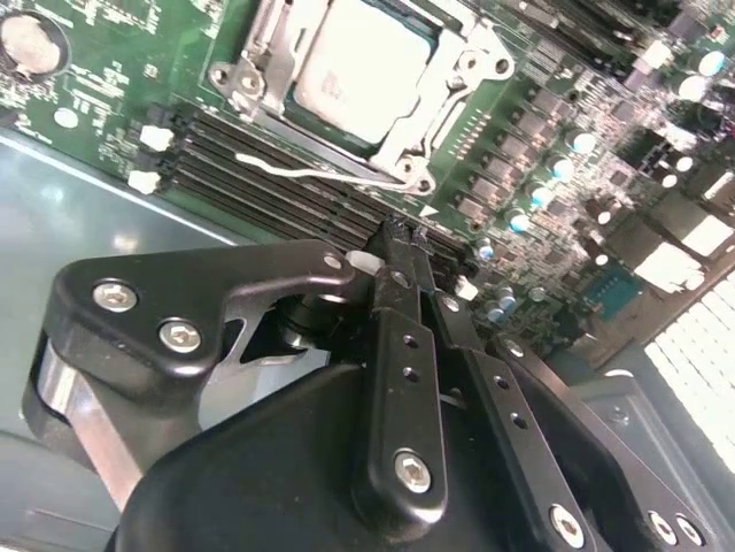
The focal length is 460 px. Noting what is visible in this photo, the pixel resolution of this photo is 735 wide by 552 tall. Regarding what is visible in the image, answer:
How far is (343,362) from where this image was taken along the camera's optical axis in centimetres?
8.8

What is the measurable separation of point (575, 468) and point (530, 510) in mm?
36

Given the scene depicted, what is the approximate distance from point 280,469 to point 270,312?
2.05 inches

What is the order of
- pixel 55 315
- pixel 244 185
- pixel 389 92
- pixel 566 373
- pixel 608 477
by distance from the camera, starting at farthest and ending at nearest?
pixel 566 373, pixel 244 185, pixel 389 92, pixel 608 477, pixel 55 315

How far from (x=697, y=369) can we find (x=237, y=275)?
0.599ft

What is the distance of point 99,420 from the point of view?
66 millimetres

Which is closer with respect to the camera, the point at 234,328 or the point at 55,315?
the point at 55,315

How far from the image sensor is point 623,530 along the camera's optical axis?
78 mm

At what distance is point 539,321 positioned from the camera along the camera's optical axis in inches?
9.50

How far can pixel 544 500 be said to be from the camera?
0.07 m

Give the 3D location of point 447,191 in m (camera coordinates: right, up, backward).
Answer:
(0.036, 0.037, -0.203)

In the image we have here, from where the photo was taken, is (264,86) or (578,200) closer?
(264,86)

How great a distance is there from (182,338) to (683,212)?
20.3 cm

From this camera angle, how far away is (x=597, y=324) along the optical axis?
22.8 cm

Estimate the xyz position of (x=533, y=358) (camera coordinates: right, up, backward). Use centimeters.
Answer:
(4.3, -2.1, -11.6)

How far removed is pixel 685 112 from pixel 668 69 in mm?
20

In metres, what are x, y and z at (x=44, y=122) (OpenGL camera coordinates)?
(-0.135, 0.064, -0.190)

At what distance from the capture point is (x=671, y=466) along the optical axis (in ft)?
0.53

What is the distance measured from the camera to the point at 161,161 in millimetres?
184

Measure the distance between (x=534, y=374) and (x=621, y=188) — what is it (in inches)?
5.25

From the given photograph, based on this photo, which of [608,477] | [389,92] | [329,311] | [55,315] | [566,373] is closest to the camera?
[55,315]

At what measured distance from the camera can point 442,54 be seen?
0.17 meters

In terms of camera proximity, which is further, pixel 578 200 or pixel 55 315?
pixel 578 200
